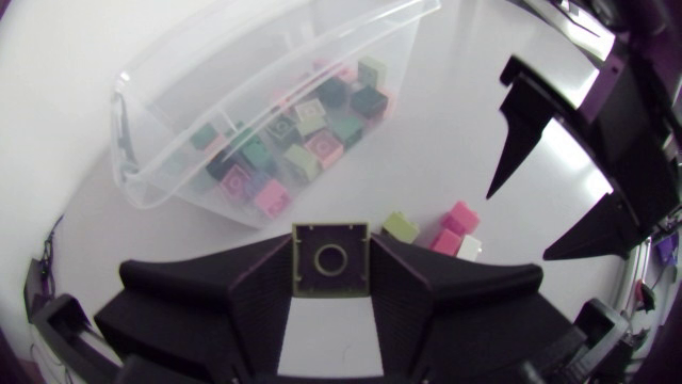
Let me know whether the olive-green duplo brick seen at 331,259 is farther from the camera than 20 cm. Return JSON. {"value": false}
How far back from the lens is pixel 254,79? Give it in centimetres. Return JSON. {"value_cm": 10.6}
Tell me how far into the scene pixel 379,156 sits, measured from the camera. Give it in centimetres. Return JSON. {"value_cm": 28.3}
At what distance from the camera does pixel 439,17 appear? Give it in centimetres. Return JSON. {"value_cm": 44.0}
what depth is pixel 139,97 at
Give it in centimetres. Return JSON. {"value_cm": 18.3}
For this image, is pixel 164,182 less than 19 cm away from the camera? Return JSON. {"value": true}
